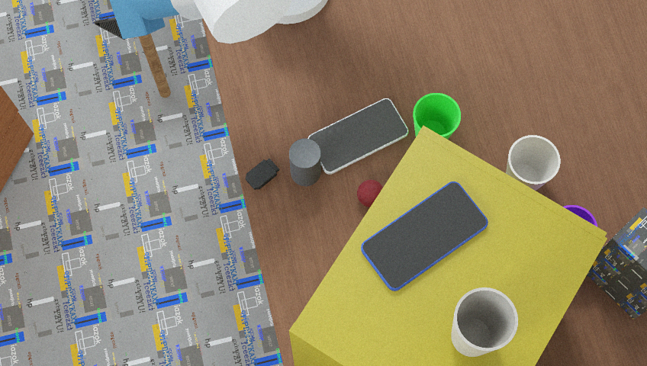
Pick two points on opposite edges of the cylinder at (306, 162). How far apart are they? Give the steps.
Actual size ≈ 4.3 cm
Endpoints: (290, 162), (320, 162)
Apparent size = 320 - 290 = 30 px
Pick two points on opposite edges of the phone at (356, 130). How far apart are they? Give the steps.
Actual size ≈ 6.7 cm
Endpoints: (349, 116), (368, 155)
Apparent size = √((368 - 349)² + (155 - 116)²) = 43 px
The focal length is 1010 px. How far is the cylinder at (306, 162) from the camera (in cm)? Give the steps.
Depth = focal length · actual size / apparent size = 1010 · 4.3 / 30 = 144.8 cm
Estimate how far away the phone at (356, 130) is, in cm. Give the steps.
Depth = focal length · actual size / apparent size = 1010 · 6.7 / 43 = 157.4 cm
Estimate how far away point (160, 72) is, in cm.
239.8
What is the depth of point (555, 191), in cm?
148.0
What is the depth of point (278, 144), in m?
1.50
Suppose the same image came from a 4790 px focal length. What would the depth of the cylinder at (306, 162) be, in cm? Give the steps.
Depth = focal length · actual size / apparent size = 4790 · 4.3 / 30 = 686.6 cm
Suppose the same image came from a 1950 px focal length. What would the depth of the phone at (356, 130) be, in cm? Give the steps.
Depth = focal length · actual size / apparent size = 1950 · 6.7 / 43 = 303.8 cm
